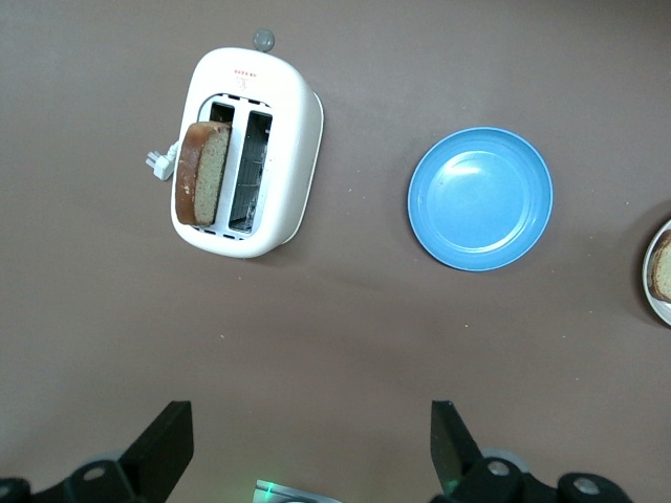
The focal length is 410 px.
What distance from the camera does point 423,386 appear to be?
638 millimetres

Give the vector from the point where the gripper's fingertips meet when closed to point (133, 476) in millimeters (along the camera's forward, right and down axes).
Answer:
(-53, -47, -1)

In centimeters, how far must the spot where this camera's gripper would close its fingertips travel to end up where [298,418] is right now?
54.1

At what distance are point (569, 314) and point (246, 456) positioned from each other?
566 millimetres

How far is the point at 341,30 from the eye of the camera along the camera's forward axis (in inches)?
21.72

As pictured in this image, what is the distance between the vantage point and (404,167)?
579mm

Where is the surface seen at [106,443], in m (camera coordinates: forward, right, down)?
(0.695, -0.402, 0.324)

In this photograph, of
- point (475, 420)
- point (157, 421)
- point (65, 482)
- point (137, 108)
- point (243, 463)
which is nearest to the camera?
point (65, 482)

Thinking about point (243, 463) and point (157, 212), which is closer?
point (157, 212)

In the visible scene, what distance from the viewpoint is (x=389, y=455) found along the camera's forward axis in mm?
664

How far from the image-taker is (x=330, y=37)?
0.554m

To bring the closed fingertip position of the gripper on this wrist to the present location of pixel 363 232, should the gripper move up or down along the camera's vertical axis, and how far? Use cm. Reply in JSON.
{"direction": "up", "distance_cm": 9.7}

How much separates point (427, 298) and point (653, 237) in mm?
333

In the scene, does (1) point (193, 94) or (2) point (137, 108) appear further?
(2) point (137, 108)

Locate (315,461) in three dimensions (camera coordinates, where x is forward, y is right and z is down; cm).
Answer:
(67.5, -4.0, 34.4)

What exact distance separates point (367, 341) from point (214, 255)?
0.270 metres

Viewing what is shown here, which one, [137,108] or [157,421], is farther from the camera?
[137,108]

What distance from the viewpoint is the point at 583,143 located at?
1.835ft

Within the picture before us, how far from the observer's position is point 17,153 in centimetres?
61.1

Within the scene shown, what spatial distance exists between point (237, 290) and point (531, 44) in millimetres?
543

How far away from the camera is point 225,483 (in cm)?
69.5

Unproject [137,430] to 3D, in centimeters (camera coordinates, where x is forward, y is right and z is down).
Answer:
(68.6, -34.3, 29.7)

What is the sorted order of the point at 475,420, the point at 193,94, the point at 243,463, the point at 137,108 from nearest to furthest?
1. the point at 193,94
2. the point at 137,108
3. the point at 475,420
4. the point at 243,463

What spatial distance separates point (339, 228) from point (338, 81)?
0.207 m

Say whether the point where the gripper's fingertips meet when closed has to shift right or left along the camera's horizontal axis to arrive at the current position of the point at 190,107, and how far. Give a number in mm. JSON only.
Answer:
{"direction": "left", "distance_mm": 146}

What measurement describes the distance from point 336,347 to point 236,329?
0.524ft

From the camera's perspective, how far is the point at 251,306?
2.074ft
